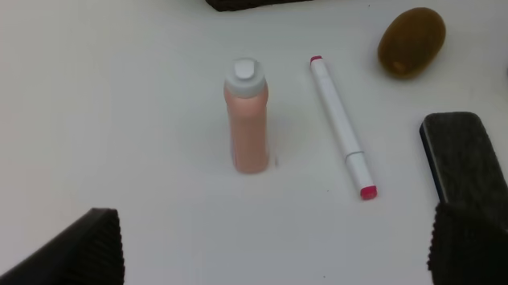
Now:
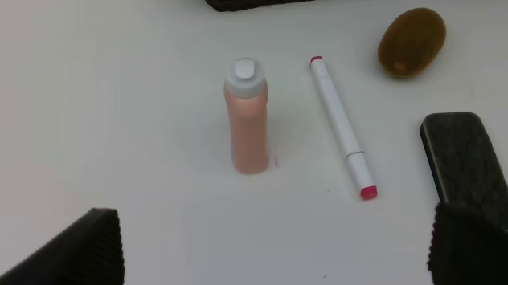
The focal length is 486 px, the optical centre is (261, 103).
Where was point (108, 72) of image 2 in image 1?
[108, 72]
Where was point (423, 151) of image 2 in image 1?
[422, 151]
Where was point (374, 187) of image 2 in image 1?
[374, 187]
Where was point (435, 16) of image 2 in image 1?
[435, 16]
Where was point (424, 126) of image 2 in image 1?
[423, 126]
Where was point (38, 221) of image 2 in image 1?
[38, 220]
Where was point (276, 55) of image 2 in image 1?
[276, 55]
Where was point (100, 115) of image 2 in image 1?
[100, 114]
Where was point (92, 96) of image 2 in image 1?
[92, 96]
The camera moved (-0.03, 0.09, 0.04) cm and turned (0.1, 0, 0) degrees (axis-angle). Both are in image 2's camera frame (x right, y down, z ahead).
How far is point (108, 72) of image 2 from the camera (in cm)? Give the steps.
In image 1: (108, 72)
Lens distortion: small
Without the rotation = (108, 72) rotated by (-0.1, 0, 0) degrees = (108, 73)
Parallax in y = 73 - 72 = 1 px, too small to triangulate
Depth ≈ 50.2 cm
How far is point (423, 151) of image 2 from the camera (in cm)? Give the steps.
In image 1: (422, 151)
Lens distortion: small
Without the rotation = (422, 151) rotated by (-0.1, 0, 0) degrees = (422, 152)
Parallax in x = 422 - 423 = -1 px, too small to triangulate
Depth ≈ 44.6 cm
